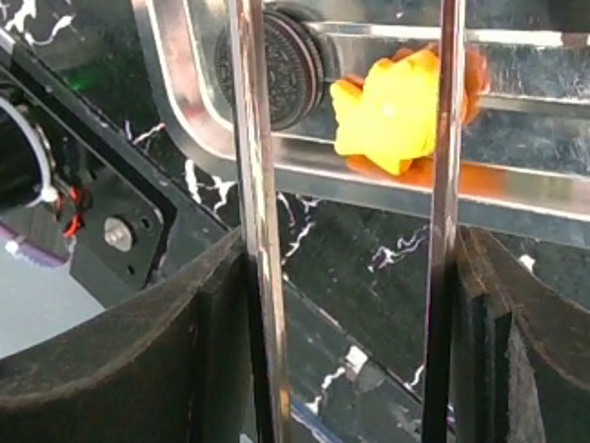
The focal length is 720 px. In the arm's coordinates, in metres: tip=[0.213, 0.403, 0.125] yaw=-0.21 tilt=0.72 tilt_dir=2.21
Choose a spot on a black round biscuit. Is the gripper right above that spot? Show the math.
Black round biscuit: pixel (289, 42)
Going straight down, the gripper lands at: (539, 97)
Error right in the image: about -0.090 m
Error up in the image: about 0.008 m
Image right, in the arm's axes = (cos(yaw), sin(yaw)) = (cos(-0.21), sin(-0.21)) = (0.978, -0.208)
Image up, in the arm's axes = (-sin(yaw), cos(yaw)) = (0.208, 0.978)
Move = error right * image right + error up * image up = -0.090 * (0.978, -0.208) + 0.008 * (0.208, 0.978) = (-0.086, 0.027) m
Target = tip + move = (0.213, 0.403) + (-0.086, 0.027) = (0.127, 0.430) m
Length of the move = sqrt((-0.086)^2 + 0.027^2) = 0.090 m
Lined up (within 0.02 m)? 0.090 >= 0.02, so no
